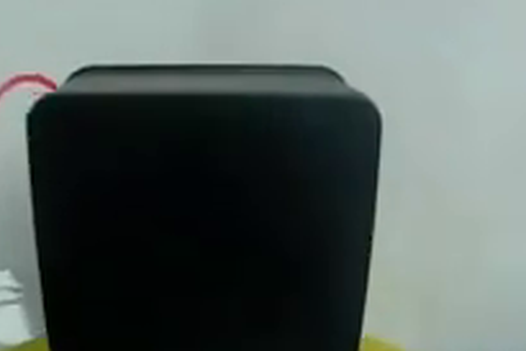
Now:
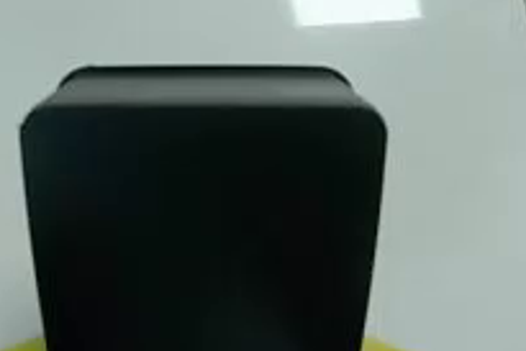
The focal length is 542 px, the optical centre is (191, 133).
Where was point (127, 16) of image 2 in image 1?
out of view
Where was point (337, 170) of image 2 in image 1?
on the gripper
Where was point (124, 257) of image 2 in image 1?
moved
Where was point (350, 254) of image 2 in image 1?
on the gripper
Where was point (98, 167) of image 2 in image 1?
moved
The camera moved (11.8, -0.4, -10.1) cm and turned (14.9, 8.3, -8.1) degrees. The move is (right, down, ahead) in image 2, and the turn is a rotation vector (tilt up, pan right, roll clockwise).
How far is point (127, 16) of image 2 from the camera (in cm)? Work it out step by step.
In image 1: out of view, so can't triangulate
Estimated depth ≈ 22.8 cm
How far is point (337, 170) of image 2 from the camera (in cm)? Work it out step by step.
In image 1: it moves with the camera, so can't triangulate
Estimated depth ≈ 7.2 cm
